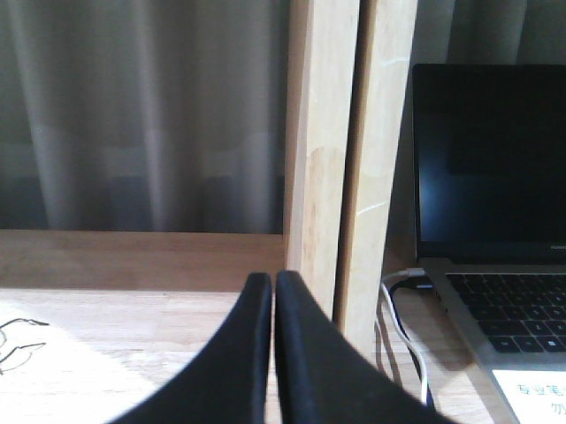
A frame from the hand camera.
What's the depth to point [105, 280]? (Unit: cm) Round it. Reply in plain English. Answer: The camera is 46 centimeters from point [105, 280].
Is it point [412, 240] or point [273, 374] that's farther from the camera? Reply in plain English. Answer: Point [412, 240] sits farther back.
Is distance camera to point [12, 330] smaller than 30 centimeters? Answer yes or no. Answer: No
Note to self: check how much farther point [183, 192] is from the camera than point [251, 325]. (Unit: cm) Round it. Reply in plain English. Answer: Point [183, 192] is farther by 51 centimeters.
Guess how far point [401, 231] is from the lens. (Unit: cm) Round it. Reply in plain English. Answer: About 55 centimeters.
Point [251, 325] from point [401, 231], distance? (Unit: cm) Round it. Reply in plain English. Answer: Best guess: 49 centimeters.
